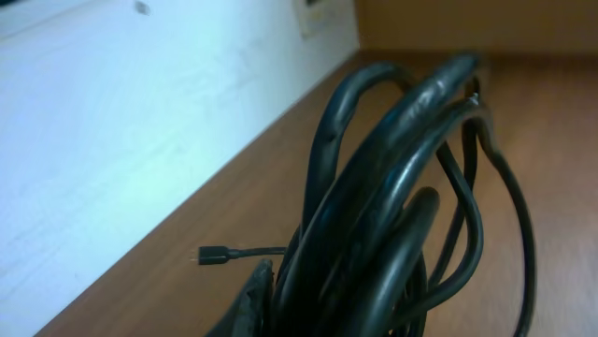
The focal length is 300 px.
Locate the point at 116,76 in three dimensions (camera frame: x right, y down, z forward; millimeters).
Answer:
(-290, -147, 476)

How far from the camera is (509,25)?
681mm

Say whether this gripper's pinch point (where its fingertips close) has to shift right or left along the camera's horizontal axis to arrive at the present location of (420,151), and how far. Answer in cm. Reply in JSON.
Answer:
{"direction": "right", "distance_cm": 2.9}

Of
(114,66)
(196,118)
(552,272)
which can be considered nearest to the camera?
(552,272)

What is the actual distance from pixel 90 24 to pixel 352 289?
1.773 feet

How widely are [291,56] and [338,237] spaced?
0.745 metres

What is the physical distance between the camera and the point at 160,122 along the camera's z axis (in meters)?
0.547

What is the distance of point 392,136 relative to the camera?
0.218ft

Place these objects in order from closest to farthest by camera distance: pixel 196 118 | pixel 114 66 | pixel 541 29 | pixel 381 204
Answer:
pixel 381 204 < pixel 114 66 < pixel 196 118 < pixel 541 29

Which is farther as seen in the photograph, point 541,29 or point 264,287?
point 541,29

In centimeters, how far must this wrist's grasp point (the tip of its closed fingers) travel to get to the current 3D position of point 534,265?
39.3

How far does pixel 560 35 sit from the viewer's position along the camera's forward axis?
63.8cm

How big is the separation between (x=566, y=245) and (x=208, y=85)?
0.614 m

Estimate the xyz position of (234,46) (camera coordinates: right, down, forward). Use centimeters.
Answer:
(-13.5, -25.2, 62.3)

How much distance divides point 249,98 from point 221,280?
398mm

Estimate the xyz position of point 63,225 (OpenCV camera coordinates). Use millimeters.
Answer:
(-372, 88, 472)

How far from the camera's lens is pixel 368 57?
896mm

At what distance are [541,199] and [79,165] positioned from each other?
26.85 inches

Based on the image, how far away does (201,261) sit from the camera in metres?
0.501

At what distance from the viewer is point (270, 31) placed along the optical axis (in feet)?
2.235

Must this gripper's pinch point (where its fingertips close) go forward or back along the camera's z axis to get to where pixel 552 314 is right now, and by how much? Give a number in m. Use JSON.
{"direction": "forward", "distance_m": 0.224}

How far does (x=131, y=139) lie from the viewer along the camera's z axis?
1.696ft

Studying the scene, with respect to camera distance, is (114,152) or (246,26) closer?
(114,152)

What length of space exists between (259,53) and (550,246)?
2.012 ft

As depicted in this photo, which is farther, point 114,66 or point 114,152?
point 114,152

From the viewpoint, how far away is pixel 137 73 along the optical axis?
498 millimetres

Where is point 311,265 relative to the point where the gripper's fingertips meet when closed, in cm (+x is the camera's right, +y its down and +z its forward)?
(0.3, -1.3, -3.0)
